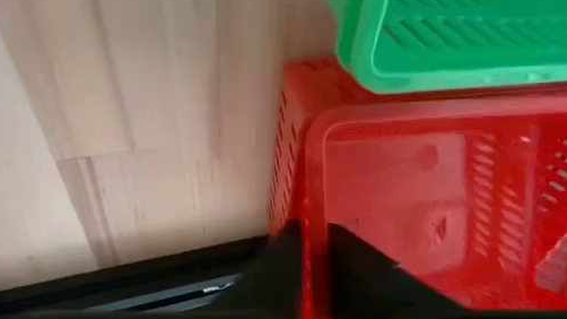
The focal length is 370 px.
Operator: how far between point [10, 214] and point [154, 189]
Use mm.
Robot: ~53 mm
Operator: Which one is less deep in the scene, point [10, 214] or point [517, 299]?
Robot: The nearer one is point [10, 214].
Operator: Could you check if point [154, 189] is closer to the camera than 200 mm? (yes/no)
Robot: Yes.
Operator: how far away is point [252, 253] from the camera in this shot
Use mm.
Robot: That's 190 mm.
